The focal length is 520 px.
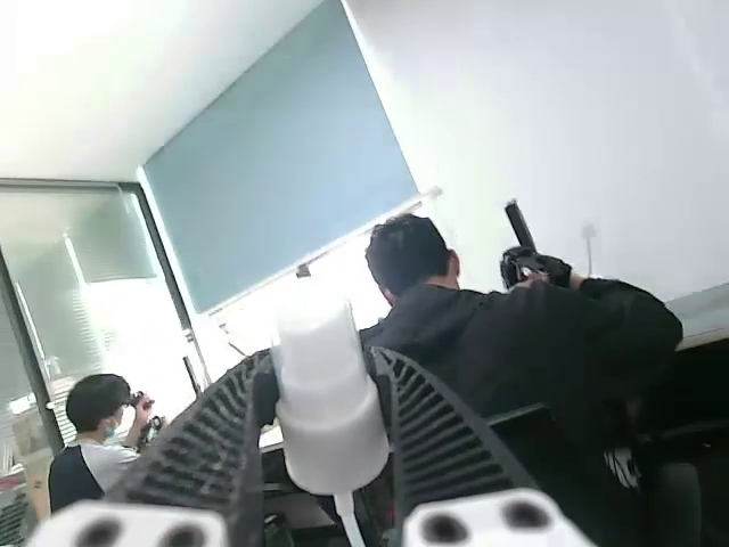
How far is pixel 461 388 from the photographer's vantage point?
30.81 inches

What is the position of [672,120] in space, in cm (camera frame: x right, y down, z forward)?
(91.3, -42.9, 150.1)

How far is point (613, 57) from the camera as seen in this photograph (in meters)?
1.562

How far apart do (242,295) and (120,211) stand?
40.21 inches

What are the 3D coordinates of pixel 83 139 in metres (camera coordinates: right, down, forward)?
(-1.421, -0.666, 2.688)

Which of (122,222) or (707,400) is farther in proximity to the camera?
(122,222)

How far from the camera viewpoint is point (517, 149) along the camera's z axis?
178.1 cm

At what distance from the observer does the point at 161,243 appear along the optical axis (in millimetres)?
3165

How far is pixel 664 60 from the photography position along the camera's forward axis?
148.7 centimetres

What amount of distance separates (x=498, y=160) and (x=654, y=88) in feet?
1.661

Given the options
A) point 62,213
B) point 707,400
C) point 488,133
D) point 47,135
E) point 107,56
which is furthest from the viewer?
point 62,213

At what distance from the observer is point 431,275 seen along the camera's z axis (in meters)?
0.996

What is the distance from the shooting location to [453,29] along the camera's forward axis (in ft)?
6.011

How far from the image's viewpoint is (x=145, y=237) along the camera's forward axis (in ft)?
10.415

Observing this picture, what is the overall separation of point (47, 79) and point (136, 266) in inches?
46.84

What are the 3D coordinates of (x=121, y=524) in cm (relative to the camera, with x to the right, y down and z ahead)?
(-3.4, 3.7, 7.5)

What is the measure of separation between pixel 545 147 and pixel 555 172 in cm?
9.1

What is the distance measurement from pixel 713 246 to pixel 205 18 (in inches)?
79.46

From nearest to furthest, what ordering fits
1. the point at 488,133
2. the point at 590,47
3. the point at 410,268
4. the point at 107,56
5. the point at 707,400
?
1. the point at 410,268
2. the point at 707,400
3. the point at 590,47
4. the point at 488,133
5. the point at 107,56

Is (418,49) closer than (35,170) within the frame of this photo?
Yes

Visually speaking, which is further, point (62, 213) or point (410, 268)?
point (62, 213)

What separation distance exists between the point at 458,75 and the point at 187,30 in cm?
115.8

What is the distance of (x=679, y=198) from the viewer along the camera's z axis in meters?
1.529
